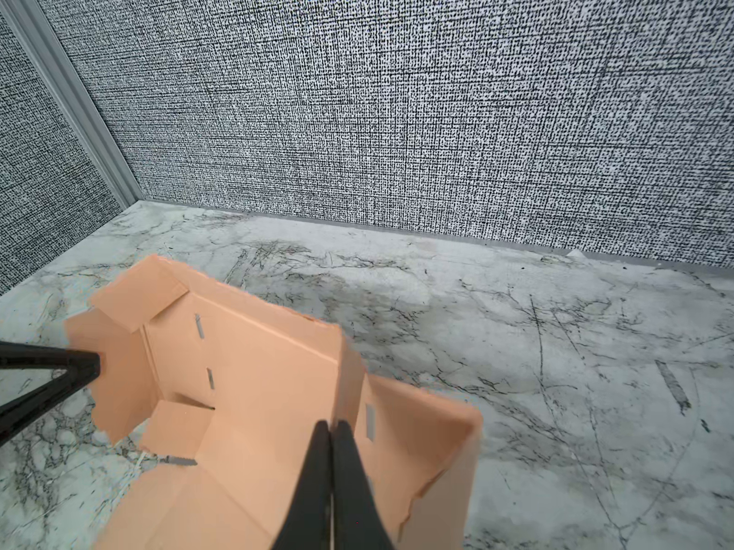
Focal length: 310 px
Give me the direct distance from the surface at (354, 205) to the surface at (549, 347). About 12.3 inches
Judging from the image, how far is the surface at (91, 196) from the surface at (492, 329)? About 29.4 inches
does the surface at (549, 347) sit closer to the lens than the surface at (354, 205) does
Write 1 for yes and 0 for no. 1
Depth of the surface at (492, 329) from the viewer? About 13.4 inches
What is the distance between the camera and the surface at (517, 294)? About 14.7 inches
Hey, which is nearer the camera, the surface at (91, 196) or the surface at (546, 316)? The surface at (546, 316)
